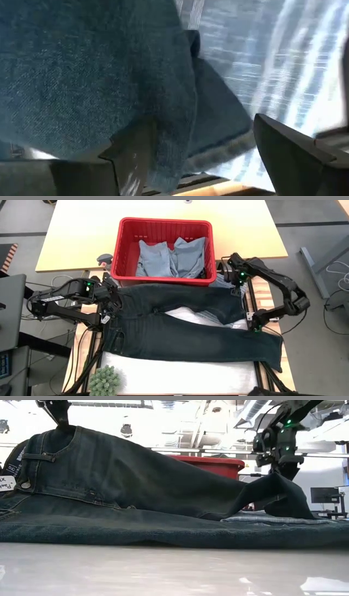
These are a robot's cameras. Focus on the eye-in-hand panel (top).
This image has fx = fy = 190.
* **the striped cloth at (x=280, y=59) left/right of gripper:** right
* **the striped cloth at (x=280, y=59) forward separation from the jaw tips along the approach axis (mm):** 68
